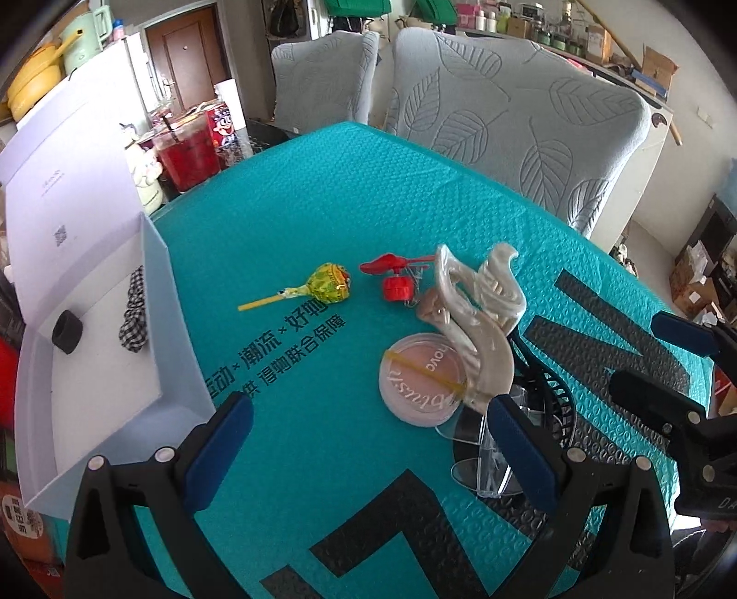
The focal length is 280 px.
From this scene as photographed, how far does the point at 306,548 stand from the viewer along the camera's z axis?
0.106m

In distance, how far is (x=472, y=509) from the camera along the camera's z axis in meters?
0.114

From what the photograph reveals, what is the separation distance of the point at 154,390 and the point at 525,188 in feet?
1.636

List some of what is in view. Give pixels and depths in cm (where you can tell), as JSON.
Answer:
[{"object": "round pink compact", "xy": [421, 379], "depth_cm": 14.4}, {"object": "clear clip", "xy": [488, 457]}, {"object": "black ring", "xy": [67, 330]}, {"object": "lollipop", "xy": [322, 290], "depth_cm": 17.6}, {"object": "open white box", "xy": [92, 349]}, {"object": "teal counter", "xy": [322, 193], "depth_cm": 26.7}]

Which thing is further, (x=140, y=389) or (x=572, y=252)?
(x=572, y=252)

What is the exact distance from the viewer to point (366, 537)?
0.361 feet

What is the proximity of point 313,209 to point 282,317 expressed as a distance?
4.74 inches

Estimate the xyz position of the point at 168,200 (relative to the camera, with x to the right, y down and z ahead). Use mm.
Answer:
(-291, -163, 316)

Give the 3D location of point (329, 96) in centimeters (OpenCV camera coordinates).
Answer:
(-9.7, -55.8, 57.3)

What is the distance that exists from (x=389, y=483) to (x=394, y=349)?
74 millimetres

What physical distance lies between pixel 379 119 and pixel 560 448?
836mm

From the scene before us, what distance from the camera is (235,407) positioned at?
0.303ft

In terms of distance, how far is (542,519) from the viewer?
0.103 meters

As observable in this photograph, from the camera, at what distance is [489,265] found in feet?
0.536

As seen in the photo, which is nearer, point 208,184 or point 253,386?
point 253,386

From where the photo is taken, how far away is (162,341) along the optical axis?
0.131m

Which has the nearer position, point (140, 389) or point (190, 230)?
point (140, 389)

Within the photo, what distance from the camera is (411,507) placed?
118 mm
